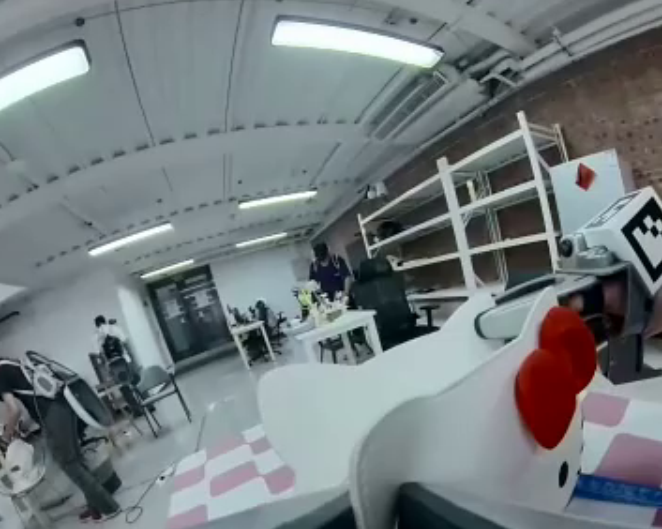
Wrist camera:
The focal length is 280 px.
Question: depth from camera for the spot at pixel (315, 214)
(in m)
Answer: 5.96

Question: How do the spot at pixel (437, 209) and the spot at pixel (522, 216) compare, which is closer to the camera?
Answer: spot at pixel (522, 216)

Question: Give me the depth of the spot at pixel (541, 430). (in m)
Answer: 0.10

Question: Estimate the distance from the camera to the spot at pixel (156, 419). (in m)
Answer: 3.49

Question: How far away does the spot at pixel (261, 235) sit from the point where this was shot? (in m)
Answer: 5.84

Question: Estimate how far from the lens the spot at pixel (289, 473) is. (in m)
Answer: 0.35

